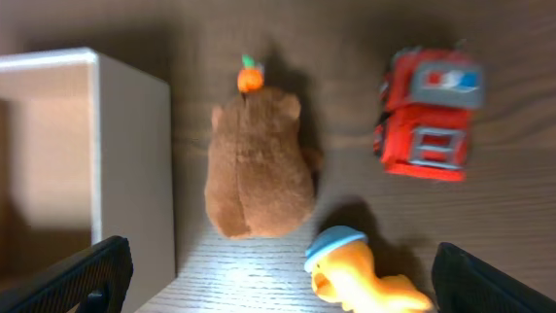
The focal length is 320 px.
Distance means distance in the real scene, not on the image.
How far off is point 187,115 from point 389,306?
9.10 inches

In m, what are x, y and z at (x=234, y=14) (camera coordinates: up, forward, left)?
(0.133, 0.290, 0.040)

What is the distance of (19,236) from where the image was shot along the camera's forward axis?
0.324 meters

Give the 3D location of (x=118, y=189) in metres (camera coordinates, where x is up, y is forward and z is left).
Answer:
(-0.022, 0.211, 0.108)

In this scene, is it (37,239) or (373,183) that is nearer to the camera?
(373,183)

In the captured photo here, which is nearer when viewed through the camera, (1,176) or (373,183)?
(373,183)

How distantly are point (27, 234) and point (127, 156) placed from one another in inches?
7.77

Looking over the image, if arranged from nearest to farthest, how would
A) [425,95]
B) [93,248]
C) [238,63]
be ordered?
1. [93,248]
2. [425,95]
3. [238,63]

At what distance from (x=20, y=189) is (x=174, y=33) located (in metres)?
0.228

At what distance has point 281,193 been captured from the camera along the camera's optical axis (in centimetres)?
21.7

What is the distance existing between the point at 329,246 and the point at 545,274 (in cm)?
17.7

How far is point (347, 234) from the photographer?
242 millimetres

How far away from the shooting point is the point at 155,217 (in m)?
0.258

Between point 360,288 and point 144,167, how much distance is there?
0.185 m

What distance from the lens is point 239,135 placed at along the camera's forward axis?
8.37 inches

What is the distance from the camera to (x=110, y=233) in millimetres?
201

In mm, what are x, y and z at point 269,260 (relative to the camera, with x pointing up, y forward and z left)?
(-94, 285, 7)

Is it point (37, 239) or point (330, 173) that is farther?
point (37, 239)

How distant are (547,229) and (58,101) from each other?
0.456 meters

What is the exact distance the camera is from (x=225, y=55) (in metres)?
0.291

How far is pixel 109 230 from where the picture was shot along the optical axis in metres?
0.201

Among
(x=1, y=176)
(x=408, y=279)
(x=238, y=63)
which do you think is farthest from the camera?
(x=1, y=176)

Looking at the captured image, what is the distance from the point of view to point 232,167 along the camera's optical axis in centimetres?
20.6
